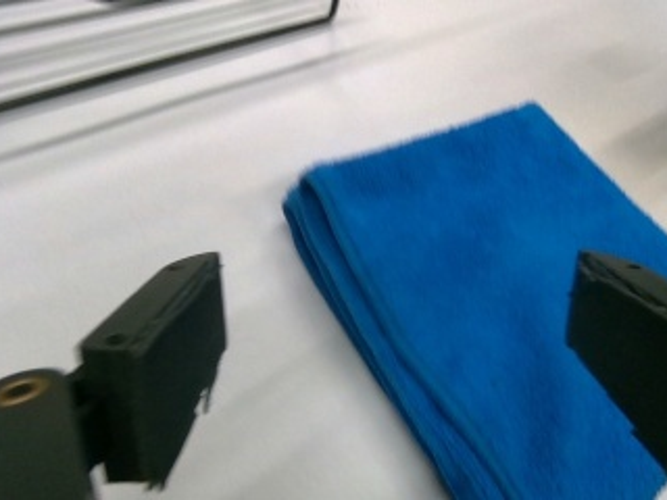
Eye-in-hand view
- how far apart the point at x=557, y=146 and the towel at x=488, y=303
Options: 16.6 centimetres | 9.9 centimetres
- 9.9 centimetres
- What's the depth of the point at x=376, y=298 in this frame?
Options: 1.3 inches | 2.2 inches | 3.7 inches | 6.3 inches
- 6.3 inches
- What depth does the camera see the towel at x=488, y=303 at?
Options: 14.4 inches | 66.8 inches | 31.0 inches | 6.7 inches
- 6.7 inches
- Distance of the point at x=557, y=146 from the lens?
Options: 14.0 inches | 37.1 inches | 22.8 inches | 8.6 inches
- 8.6 inches
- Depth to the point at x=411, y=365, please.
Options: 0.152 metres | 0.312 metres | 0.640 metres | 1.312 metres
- 0.152 metres
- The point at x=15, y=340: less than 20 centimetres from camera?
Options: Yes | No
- Yes
